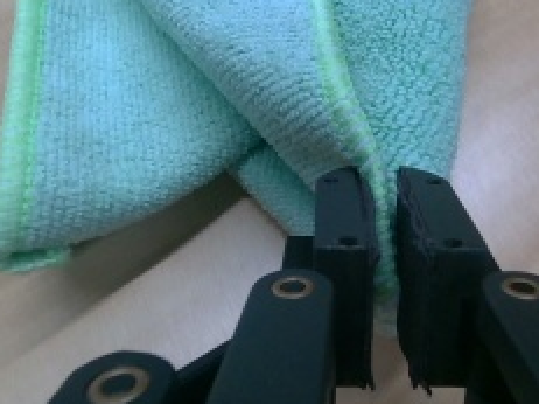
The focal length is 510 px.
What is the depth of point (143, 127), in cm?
12.2
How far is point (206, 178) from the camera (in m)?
0.13
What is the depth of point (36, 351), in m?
0.12
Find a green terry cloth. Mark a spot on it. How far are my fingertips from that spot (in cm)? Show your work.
Where the fingertips would meet: pixel (367, 197), depth ≈ 10.8 cm
Green terry cloth: pixel (253, 59), depth ≈ 11.1 cm
Ahead = object depth − fingertip depth = 11.1 − 10.8 = 0.3 cm
Right of the fingertips ≈ -2.5 cm
Down from the fingertips ≈ -3.1 cm
Distance = √(ahead² + right² + down²) = √(0.3² + (-2.5)² + (-3.1)²) = 4.0 cm
